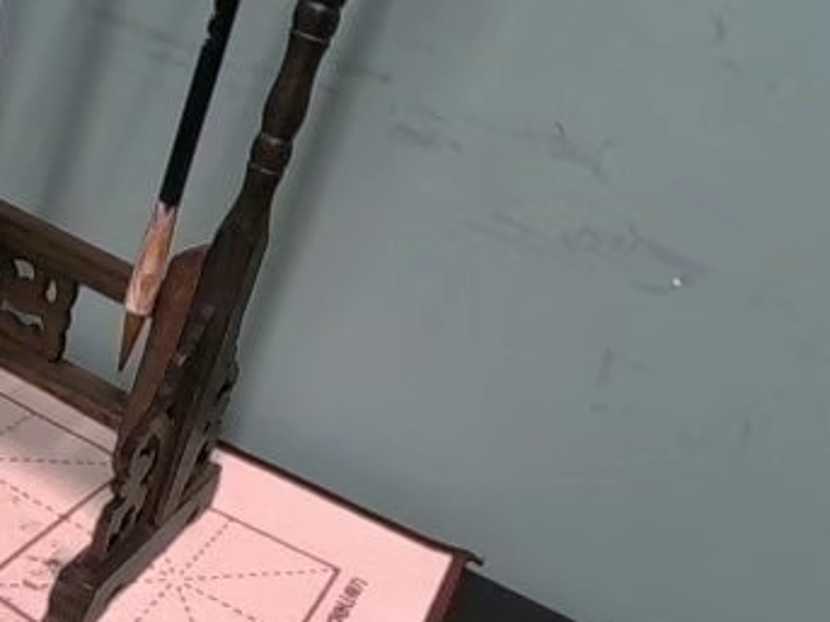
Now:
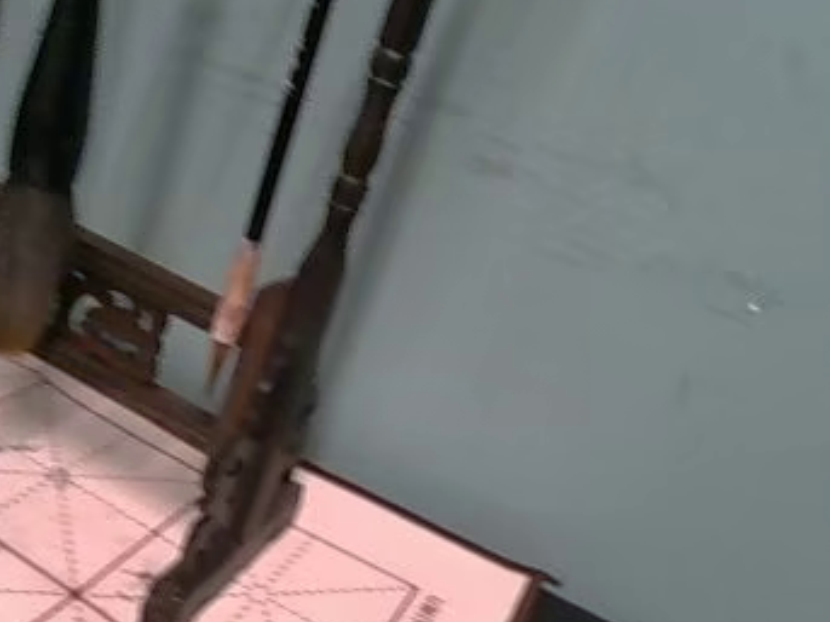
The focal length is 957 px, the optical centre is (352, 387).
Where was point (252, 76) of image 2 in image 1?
[165, 36]
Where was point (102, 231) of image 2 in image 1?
[4, 195]
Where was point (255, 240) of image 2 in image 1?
[170, 205]
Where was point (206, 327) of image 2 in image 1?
[118, 298]
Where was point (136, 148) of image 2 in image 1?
[40, 111]
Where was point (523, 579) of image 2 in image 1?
[449, 559]
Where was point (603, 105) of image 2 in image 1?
[529, 74]
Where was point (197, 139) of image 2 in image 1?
[105, 102]
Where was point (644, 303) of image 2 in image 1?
[569, 278]
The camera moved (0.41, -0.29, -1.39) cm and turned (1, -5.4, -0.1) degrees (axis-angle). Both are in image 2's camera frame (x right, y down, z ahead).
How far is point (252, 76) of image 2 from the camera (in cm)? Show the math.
Match in image 1: (165, 36)
Lens distortion: small
With the camera's turn undone = (165, 36) rotated by (-1, 5.4, 0.1) degrees = (259, 59)
Shift in y = 59 - 76 = -17 px
Pixels from centre = 59 - 387 = -328 px
Depth = (focal length · move down - pixels from centre · move ahead) / shift = (957 · (-0.29) - (-328) · (-1.39)) / (-17) = (-277.53 - 455.92) / (-17) = -733.45 / (-17) = 43.1 cm
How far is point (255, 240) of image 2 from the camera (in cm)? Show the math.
Match in image 1: (170, 205)
Lens distortion: small
With the camera's turn undone = (170, 205) rotated by (-1, 5.4, 0.1) degrees = (263, 224)
Shift in y = 224 - 240 = -16 px
Pixels from centre = 224 - 387 = -163 px
Depth = (focal length · move down - pixels from centre · move ahead) / shift = (957 · (-0.29) - (-163) · (-1.39)) / (-16) = (-277.53 - 226.57) / (-16) = -504.1 / (-16) = 31.5 cm
